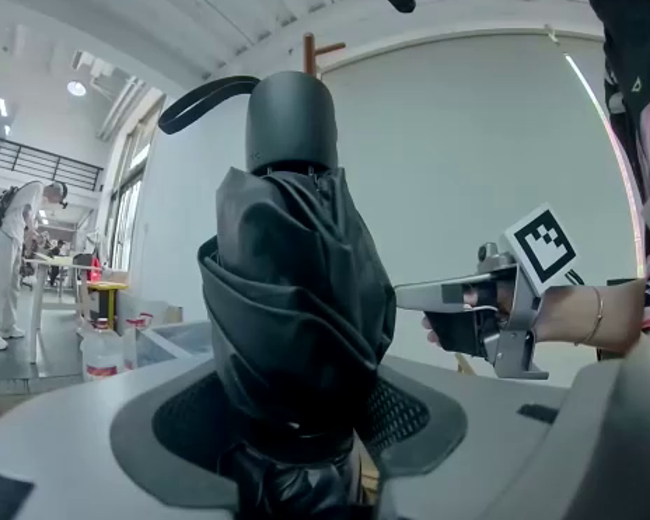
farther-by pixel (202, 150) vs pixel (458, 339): 1.504 m
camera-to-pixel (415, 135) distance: 1.166 m
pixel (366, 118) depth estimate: 1.302 m
